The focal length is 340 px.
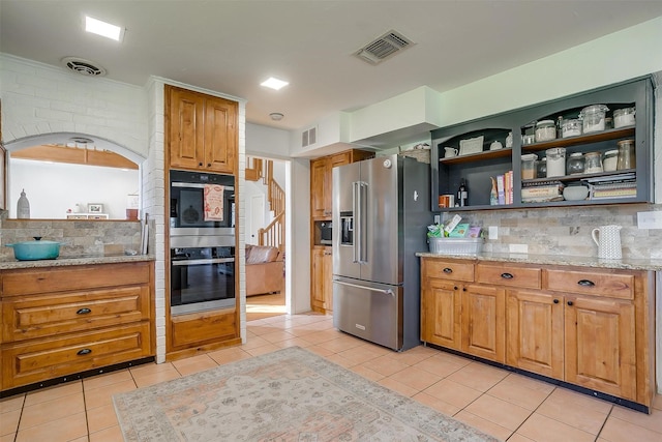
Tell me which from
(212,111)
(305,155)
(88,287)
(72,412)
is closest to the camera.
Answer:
(72,412)

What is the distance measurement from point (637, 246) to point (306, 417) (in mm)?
2764

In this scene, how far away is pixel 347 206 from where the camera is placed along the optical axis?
12.9 feet

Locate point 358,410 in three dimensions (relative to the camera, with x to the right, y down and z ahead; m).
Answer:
(0.18, 1.26, 2.24)

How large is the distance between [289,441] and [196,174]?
2486 millimetres

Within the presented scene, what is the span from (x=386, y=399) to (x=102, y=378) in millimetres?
2301

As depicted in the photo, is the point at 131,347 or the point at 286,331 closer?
the point at 131,347

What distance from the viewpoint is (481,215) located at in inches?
139

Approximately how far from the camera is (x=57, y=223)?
3078 mm

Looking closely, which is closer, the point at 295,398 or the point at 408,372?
the point at 295,398

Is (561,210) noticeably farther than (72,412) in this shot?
Yes

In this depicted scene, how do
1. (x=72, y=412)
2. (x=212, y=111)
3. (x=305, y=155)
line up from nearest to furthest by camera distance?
(x=72, y=412), (x=212, y=111), (x=305, y=155)

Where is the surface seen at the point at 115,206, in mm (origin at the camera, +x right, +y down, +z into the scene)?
(-4655, -313, 7258)

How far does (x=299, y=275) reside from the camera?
4.97m

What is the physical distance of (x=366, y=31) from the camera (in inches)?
97.0

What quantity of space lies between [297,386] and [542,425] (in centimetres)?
165

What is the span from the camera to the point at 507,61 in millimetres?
2924

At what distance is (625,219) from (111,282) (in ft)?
14.0

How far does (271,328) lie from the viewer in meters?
4.16

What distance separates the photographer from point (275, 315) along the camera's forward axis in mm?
4816

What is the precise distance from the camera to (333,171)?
4.12 meters

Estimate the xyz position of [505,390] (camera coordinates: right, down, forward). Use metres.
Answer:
(1.31, 1.28, 2.53)

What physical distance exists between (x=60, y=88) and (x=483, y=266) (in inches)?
160
